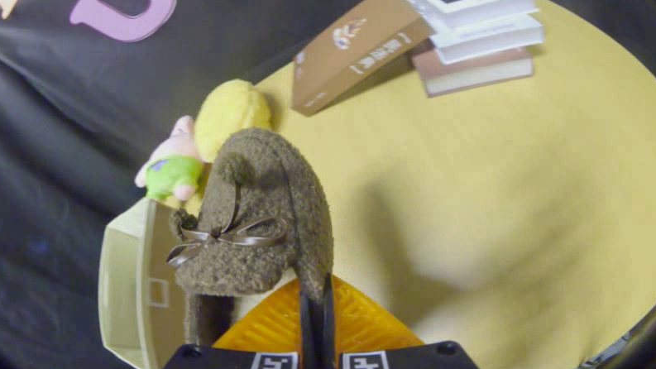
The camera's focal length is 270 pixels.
<question>Distance, the brown book at (356, 50) to the point at (497, 75)?
(a) 36.6 centimetres
(b) 11.3 centimetres
(c) 20.4 centimetres</question>
<answer>c</answer>
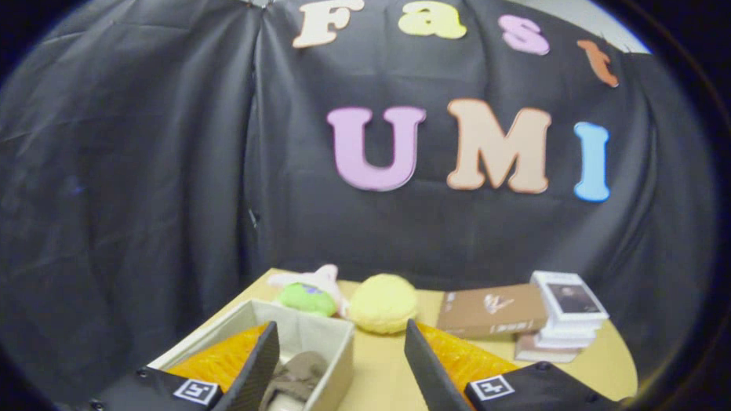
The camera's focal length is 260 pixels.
<question>Distance, the green plush toy at (306, 297) to the brown carton at (493, 311)?
(a) 12.9 centimetres
(b) 43.1 centimetres
(c) 28.8 centimetres
(d) 19.3 centimetres</question>
<answer>b</answer>
